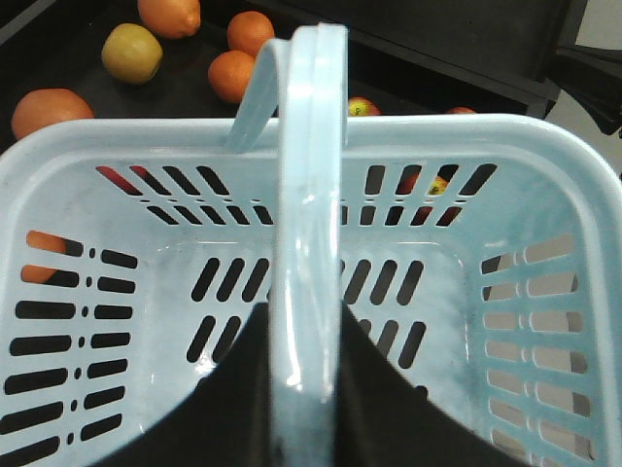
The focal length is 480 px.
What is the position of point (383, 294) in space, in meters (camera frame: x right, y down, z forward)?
(0.054, 0.054, 0.328)

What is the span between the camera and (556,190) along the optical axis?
0.695 feet

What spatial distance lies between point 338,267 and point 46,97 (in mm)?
613

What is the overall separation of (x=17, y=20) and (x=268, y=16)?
35.3cm

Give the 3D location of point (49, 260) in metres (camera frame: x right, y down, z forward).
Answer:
(-0.128, 0.023, 0.244)

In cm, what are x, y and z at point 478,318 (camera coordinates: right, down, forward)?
(11.2, 6.6, 31.0)

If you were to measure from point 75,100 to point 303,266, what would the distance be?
2.009ft

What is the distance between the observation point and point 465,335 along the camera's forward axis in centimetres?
31.9

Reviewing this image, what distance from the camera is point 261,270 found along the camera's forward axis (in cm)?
34.1

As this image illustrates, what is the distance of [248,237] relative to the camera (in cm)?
34.3

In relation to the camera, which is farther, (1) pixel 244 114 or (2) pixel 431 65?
(2) pixel 431 65

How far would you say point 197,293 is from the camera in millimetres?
335

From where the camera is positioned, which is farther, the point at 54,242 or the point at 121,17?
the point at 121,17

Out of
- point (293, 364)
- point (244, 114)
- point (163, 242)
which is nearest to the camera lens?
point (293, 364)

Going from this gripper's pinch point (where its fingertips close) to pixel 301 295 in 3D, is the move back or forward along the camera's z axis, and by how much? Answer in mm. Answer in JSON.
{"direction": "back", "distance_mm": 31}

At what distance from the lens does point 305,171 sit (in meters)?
0.103

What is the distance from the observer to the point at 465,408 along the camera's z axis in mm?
306

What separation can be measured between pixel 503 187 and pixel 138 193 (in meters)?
0.205

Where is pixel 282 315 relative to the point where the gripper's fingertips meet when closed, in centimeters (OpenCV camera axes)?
(-0.4, -1.2, -3.3)

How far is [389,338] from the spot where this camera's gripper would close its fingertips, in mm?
215

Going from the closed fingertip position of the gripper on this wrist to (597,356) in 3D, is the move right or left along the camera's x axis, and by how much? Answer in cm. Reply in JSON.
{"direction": "right", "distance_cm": 11.5}

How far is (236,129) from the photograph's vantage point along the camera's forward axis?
207mm

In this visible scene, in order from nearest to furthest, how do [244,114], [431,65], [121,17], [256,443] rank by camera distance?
[256,443] < [244,114] < [431,65] < [121,17]

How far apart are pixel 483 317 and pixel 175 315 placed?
0.662ft

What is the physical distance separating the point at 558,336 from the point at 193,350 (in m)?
0.217

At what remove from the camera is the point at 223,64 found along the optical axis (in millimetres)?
665
